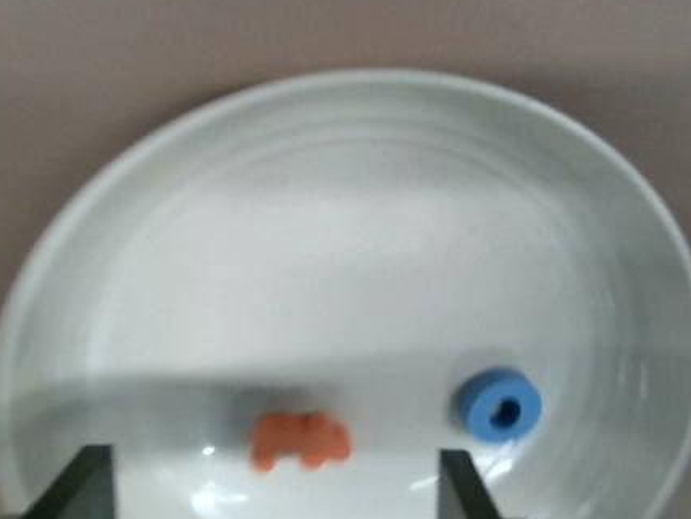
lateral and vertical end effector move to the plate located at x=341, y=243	1.6 cm to the right and 5.7 cm up
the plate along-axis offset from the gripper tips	2.0 cm
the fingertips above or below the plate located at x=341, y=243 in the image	below
